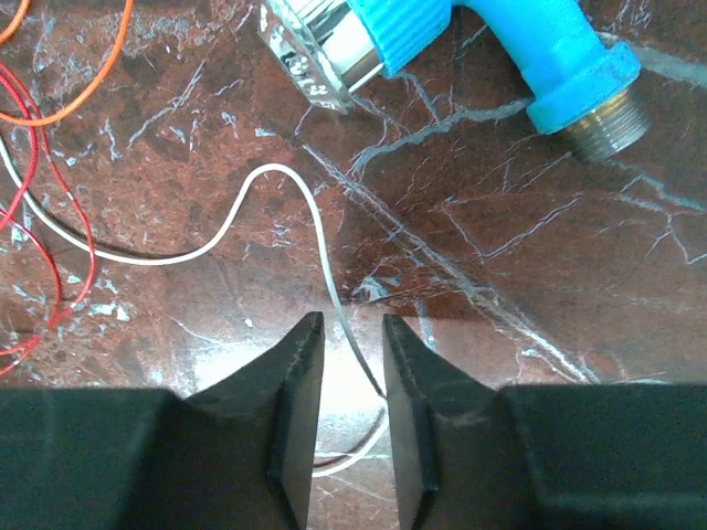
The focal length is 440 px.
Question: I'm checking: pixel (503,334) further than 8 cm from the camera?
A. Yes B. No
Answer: A

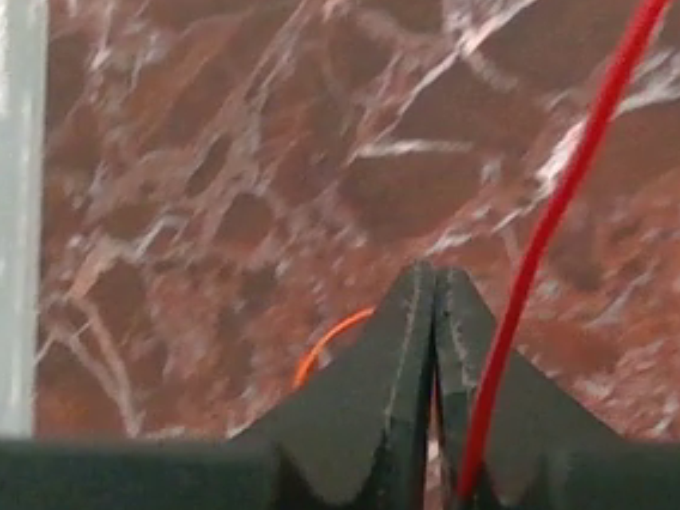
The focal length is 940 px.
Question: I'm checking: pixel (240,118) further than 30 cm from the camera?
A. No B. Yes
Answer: B

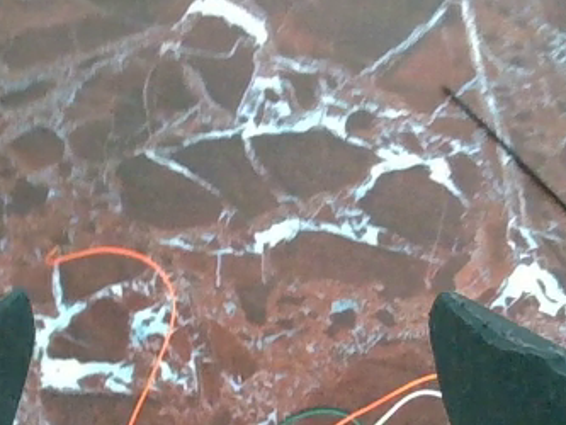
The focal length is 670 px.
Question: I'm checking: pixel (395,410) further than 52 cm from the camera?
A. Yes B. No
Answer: B

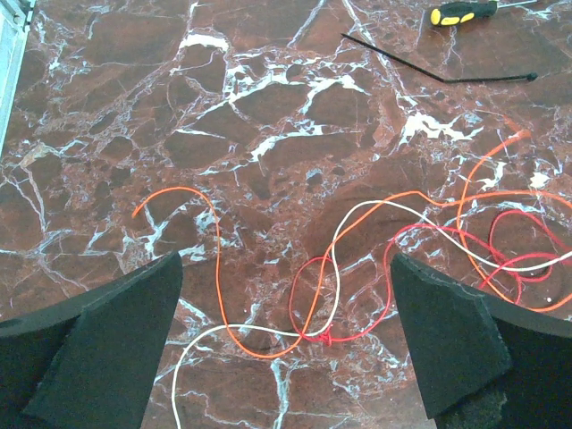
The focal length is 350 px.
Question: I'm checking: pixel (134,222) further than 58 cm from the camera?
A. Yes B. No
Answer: B

